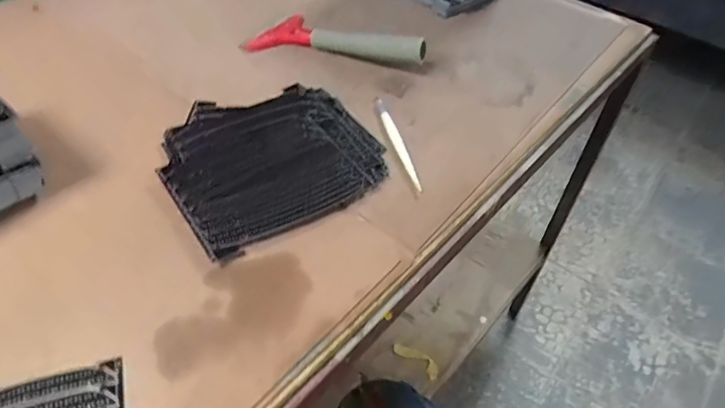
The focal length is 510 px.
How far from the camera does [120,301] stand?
0.380m

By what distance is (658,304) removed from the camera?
3.954 feet

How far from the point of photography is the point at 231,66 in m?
0.624

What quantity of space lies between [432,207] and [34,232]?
13.25 inches

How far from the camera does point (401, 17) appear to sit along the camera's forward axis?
2.614ft

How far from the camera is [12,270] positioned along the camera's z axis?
39.6 cm

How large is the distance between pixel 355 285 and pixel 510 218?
1.072 meters

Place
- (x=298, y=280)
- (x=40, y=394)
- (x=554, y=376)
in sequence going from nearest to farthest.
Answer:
1. (x=40, y=394)
2. (x=298, y=280)
3. (x=554, y=376)

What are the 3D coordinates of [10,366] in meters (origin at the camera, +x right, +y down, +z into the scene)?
(-0.235, 0.109, 0.343)

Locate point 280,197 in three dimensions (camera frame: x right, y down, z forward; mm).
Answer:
(-72, -5, 451)

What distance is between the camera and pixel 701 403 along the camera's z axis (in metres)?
1.073

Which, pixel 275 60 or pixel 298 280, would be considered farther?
pixel 275 60

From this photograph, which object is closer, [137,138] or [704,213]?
[137,138]

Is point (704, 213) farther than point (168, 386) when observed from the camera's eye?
Yes

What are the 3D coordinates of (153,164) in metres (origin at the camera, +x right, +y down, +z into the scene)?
(-0.192, -0.036, 0.472)

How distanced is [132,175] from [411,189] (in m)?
0.253

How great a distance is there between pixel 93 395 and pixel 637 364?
3.744 ft

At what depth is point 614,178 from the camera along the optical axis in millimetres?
1342

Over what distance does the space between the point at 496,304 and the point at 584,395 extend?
33.1 centimetres

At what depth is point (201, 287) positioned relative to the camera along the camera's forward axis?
39.2cm

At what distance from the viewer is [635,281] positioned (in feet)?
4.075

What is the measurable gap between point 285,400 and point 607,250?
1146mm

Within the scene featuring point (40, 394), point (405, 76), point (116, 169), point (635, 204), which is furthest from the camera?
point (635, 204)
